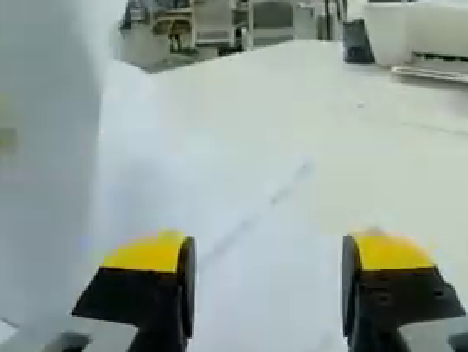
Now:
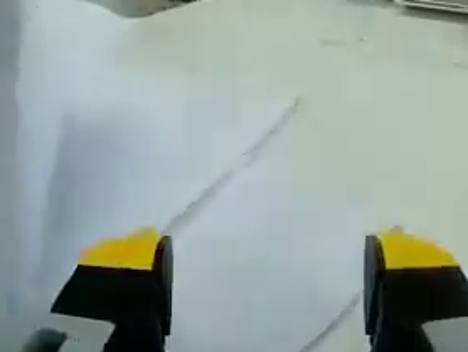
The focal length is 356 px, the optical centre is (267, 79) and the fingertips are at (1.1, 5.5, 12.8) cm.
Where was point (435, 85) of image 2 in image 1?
[425, 148]
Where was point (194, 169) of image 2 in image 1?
[214, 220]
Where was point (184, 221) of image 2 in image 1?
[208, 262]
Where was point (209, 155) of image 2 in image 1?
[227, 209]
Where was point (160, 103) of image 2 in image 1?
[182, 158]
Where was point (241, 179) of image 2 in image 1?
[255, 232]
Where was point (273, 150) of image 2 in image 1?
[283, 208]
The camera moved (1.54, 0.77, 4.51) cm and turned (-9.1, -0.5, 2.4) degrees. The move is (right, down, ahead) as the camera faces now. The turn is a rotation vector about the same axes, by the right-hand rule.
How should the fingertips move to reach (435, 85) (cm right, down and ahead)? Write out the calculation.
In image 1: (425, 148)
Lens distortion: too large to triangulate
Estimated depth ~ 32.1 cm
Right of the camera ~ 16.4 cm
Down from the camera ~ 0.5 cm
From the fingertips = (right, down, depth) - fingertips = (16.4, 0.5, 32.1) - (1.1, 5.5, 12.8) = (15.3, -5.0, 19.3) cm
Is that point where the fingertips would close? no
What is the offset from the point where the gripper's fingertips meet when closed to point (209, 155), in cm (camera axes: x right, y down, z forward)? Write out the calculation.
In image 1: (227, 209)
Lens distortion: small
Corrected for the turn = (227, 209) rotated by (9.1, 0.5, -2.4) degrees = (236, 149)
Disparity in x = 236 - 209 = 27 px
Pixels from centre = 236 - 267 = -31 px
Depth = (focal length * move right - pixels from centre * move ahead) / disparity = (356 * 1.54 - (-31) * 4.51) / 27 = (548.24 - (-139.81)) / 27 = 688.05 / 27 = 25.5 cm
Right of the camera ~ -4.3 cm
Down from the camera ~ 5.6 cm
From the fingertips = (right, down, depth) - fingertips = (-4.3, 5.6, 25.5) - (1.1, 5.5, 12.8) = (-5.4, 0.1, 12.7) cm
Is that point where the fingertips would close? no
